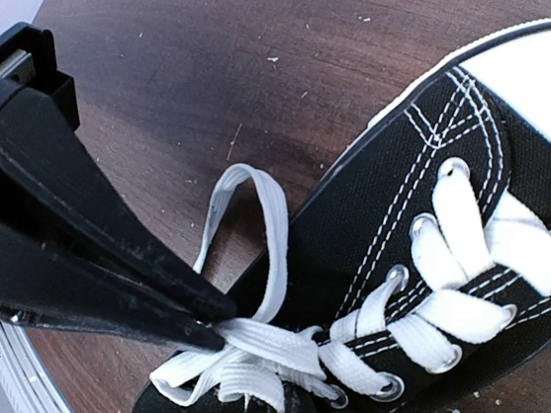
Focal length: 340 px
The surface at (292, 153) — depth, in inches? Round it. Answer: 5 inches
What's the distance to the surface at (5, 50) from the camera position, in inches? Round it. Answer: 3 inches
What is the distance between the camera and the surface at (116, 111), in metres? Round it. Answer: 0.20 metres
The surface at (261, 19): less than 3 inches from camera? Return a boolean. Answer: False
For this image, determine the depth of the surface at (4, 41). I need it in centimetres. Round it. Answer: 7 centimetres
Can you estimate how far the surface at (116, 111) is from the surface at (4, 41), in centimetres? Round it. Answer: 14 centimetres
